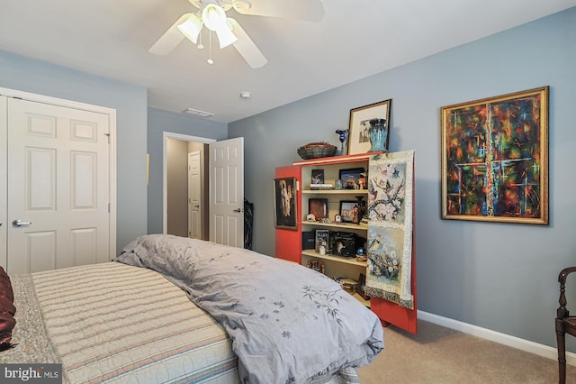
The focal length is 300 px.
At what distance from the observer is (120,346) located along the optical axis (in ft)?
3.35

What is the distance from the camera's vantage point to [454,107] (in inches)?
102

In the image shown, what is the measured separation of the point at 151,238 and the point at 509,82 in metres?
3.05

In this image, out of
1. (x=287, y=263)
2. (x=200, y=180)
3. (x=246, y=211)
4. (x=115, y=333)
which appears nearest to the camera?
(x=115, y=333)

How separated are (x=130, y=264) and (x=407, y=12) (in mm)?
2663

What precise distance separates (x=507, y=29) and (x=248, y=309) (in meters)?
2.79

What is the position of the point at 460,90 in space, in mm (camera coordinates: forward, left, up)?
(2578, -1493, 877)

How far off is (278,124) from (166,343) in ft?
11.6

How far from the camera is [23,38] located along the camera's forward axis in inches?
95.0

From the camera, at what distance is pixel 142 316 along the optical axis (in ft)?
4.16

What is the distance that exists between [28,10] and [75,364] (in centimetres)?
239

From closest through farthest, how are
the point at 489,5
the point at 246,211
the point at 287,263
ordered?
1. the point at 287,263
2. the point at 489,5
3. the point at 246,211

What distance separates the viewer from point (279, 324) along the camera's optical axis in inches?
44.6

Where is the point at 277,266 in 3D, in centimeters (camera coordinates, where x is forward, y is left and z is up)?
(156, 5, -39)

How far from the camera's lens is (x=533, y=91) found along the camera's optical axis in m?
2.21

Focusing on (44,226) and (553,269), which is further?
(44,226)

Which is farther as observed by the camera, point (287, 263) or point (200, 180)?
point (200, 180)

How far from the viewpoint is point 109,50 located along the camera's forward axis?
2.60 meters

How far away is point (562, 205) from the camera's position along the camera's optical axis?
2.11 m

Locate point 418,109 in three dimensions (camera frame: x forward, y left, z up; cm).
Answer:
(283, -125, 78)

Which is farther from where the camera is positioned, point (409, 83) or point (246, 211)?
point (246, 211)

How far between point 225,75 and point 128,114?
1.21 m

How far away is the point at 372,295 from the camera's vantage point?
2.65 metres
